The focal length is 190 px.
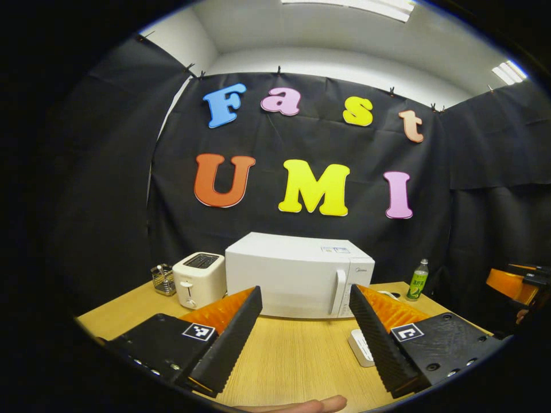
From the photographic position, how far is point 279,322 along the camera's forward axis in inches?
17.68

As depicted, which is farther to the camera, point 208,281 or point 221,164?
point 221,164

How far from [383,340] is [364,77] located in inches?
59.18

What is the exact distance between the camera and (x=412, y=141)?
829 mm

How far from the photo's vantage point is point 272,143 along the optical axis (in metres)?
0.923

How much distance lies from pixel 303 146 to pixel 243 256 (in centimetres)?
72.0

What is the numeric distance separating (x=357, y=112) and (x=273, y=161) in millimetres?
625

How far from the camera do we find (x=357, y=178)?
2.949 feet

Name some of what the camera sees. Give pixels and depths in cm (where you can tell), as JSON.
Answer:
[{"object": "table", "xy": [289, 361]}, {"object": "toaster", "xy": [199, 279], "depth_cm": 44.2}, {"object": "closed microwave", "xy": [298, 275], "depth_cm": 45.1}]

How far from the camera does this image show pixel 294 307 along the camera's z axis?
0.459 metres

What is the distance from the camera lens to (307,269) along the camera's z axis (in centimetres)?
44.8

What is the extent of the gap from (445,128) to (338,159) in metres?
0.920

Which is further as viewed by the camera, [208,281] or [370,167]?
[370,167]

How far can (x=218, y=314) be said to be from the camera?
0.309 ft

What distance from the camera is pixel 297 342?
35.1cm

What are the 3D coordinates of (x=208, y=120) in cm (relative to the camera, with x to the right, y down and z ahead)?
(-41.4, -55.9, 92.0)

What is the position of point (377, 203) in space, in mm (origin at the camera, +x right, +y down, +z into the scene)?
(530, -21, 855)
